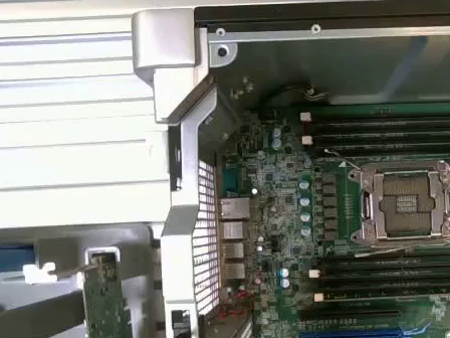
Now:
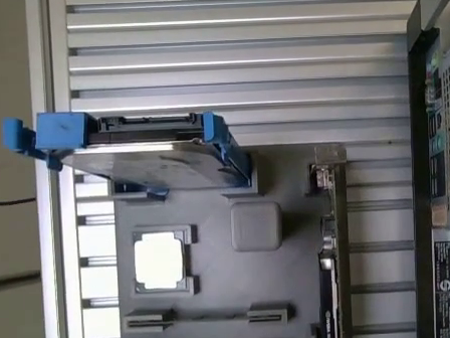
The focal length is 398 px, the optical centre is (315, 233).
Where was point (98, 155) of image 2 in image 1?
out of view
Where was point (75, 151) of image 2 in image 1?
out of view
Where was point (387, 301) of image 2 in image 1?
out of view
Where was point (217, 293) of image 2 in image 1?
out of view
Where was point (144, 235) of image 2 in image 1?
out of view
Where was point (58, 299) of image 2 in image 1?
out of view
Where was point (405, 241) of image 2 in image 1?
hidden
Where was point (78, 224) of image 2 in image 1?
out of view
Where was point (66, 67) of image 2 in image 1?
out of view
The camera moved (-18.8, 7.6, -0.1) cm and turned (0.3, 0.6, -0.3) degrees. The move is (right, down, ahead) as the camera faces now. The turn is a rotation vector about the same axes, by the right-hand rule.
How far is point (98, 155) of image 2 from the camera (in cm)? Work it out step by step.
In image 1: out of view, so can't triangulate
Estimated depth ≈ 22.9 cm
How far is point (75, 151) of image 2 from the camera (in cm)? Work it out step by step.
In image 1: out of view, so can't triangulate
Estimated depth ≈ 22.1 cm
